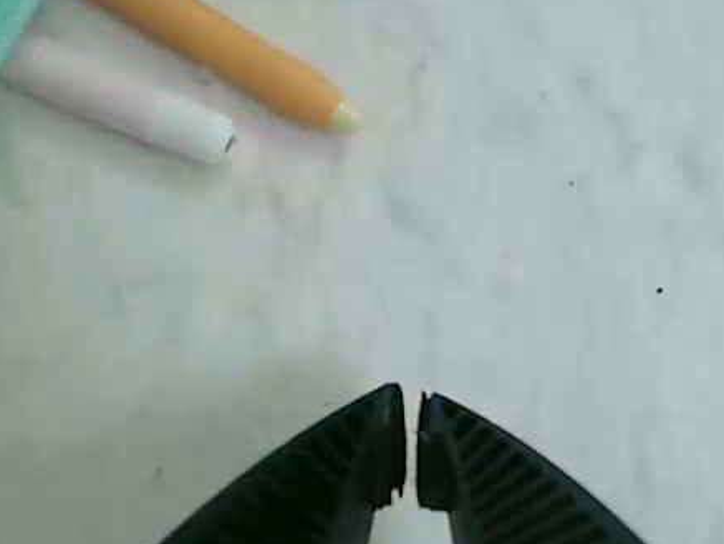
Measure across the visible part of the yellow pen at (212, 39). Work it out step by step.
Actual size: about 1.2 cm
Edge pixels: (198, 64), (226, 17)
Apparent size = sqrt((226 - 198)^2 + (64 - 17)^2) = 55 px
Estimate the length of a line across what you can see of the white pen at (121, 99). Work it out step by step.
Actual size: about 1.4 cm
Edge pixels: (109, 129), (134, 69)
Apparent size = sqrt((134 - 109)^2 + (129 - 69)^2) = 65 px
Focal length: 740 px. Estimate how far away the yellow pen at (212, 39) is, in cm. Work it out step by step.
Distance = focal length * actual size / apparent size = 740 * 1.2 / 55 = 16.1 cm
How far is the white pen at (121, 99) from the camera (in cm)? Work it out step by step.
Distance = focal length * actual size / apparent size = 740 * 1.4 / 65 = 15.9 cm
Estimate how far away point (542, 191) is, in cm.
16.7
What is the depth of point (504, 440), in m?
0.119
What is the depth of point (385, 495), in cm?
12.4
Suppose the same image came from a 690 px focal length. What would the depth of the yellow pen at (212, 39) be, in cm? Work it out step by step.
Distance = focal length * actual size / apparent size = 690 * 1.2 / 55 = 15.1 cm
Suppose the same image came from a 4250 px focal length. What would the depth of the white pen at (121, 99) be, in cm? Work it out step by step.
Distance = focal length * actual size / apparent size = 4250 * 1.4 / 65 = 91.5 cm
